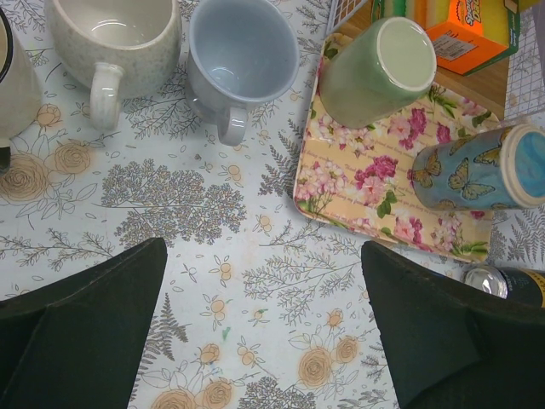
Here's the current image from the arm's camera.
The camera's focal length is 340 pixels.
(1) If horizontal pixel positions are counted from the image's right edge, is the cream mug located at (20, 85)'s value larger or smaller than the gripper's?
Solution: Larger.
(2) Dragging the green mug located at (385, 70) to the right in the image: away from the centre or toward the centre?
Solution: Away from the centre.
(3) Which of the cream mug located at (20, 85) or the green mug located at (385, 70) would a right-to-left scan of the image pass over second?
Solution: The cream mug.
